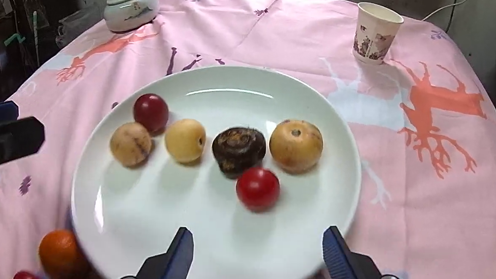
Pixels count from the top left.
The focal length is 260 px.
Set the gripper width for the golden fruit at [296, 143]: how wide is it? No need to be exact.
2 in
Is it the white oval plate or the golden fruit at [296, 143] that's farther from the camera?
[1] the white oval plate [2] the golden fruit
[2] the golden fruit
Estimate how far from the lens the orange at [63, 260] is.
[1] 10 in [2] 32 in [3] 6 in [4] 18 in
[3] 6 in
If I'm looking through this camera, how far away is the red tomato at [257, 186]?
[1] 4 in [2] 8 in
[2] 8 in
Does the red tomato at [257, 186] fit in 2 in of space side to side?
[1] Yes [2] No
[1] Yes
